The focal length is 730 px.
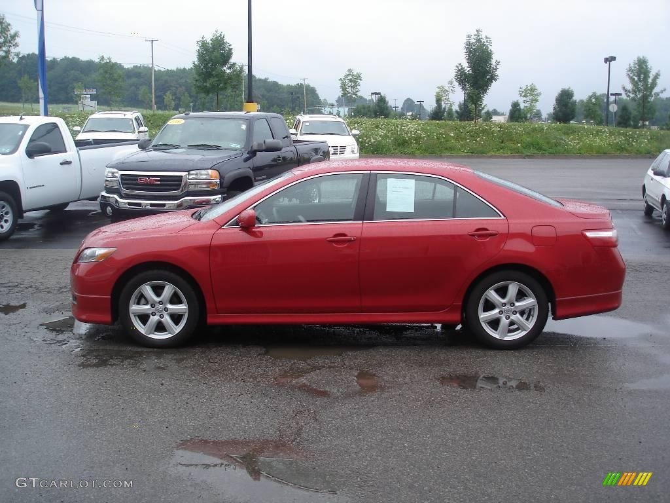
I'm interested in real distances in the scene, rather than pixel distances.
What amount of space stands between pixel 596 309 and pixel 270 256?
282 centimetres

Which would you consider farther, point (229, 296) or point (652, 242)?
point (652, 242)

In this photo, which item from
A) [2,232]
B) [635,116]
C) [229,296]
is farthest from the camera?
[635,116]

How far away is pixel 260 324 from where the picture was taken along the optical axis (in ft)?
20.6

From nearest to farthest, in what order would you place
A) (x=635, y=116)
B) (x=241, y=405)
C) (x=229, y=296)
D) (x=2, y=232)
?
(x=241, y=405) < (x=229, y=296) < (x=2, y=232) < (x=635, y=116)

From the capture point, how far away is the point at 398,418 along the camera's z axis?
4.80m

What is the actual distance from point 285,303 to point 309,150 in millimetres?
8551

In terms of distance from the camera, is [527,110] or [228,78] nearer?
[228,78]

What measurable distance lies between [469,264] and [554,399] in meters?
1.40

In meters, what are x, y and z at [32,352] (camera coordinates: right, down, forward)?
(-2.54, 0.84, 6.15)

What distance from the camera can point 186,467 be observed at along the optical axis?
13.4 feet

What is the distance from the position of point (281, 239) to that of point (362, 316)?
3.11 feet

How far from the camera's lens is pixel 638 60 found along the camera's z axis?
6450 centimetres

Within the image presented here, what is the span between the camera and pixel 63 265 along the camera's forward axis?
9852 mm

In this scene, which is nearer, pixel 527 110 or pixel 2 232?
pixel 2 232

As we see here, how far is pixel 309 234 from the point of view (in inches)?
242

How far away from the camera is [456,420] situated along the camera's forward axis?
15.7 ft

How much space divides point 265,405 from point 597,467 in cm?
215

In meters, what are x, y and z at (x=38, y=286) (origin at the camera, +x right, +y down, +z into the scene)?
(-3.48, 0.41, 8.61)

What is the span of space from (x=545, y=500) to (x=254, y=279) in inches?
123

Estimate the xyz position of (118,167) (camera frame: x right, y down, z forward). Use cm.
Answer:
(-337, -131, 1141)

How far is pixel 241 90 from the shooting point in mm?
68875

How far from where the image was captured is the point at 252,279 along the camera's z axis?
614cm
